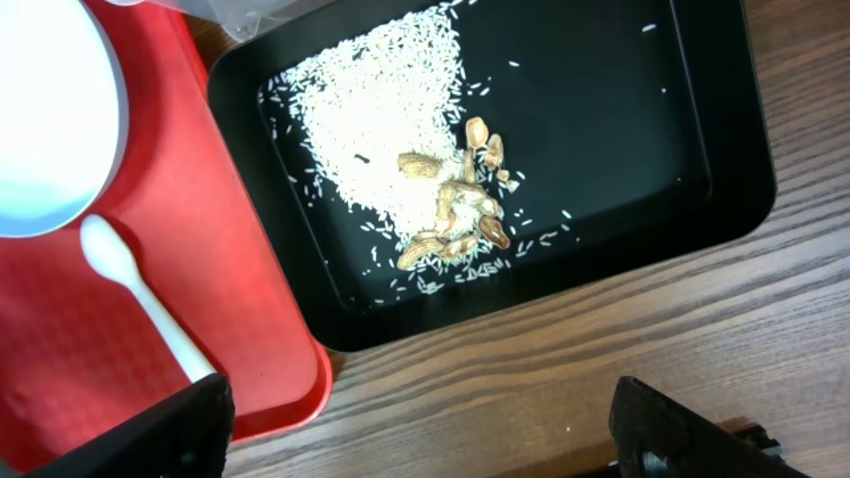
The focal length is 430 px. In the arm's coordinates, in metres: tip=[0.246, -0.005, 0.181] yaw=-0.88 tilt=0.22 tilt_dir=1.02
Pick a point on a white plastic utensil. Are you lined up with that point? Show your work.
White plastic utensil: at (108, 252)
Where the gripper would land: (443, 229)
Gap right in the picture: about -0.233 m
Gap up in the picture: about -0.023 m
Picture right, in the arm's axes = (cos(yaw), sin(yaw)) = (cos(-0.88), sin(-0.88)) = (0.637, -0.771)
Picture up, in the arm's axes = (-sin(yaw), cos(yaw)) = (0.771, 0.637)
Move = gap right * picture right + gap up * picture up = -0.233 * (0.637, -0.771) + (-0.023) * (0.771, 0.637) = (-0.166, 0.165) m
New position = tip + move = (0.246, -0.005) + (-0.166, 0.165) = (0.080, 0.160) m
Length of the move = sqrt((-0.166)^2 + 0.165^2) = 0.234 m
Lined up (within 0.02 m)? 0.234 >= 0.02, so no
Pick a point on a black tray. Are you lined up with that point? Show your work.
Black tray: at (639, 154)
Where the gripper would land: (443, 229)
Gap right in the picture: about 0.116 m
Gap up in the picture: about 0.047 m
Picture right, in the arm's axes = (cos(yaw), sin(yaw)) = (cos(-0.88), sin(-0.88)) = (0.637, -0.771)
Picture up, in the arm's axes = (-sin(yaw), cos(yaw)) = (0.771, 0.637)
Move = gap right * picture right + gap up * picture up = 0.116 * (0.637, -0.771) + 0.047 * (0.771, 0.637) = (0.110, -0.059) m
New position = tip + move = (0.246, -0.005) + (0.110, -0.059) = (0.356, -0.064) m
Length of the move = sqrt(0.110^2 + (-0.059)^2) = 0.125 m
Lined up (within 0.02 m)? 0.125 >= 0.02, so no
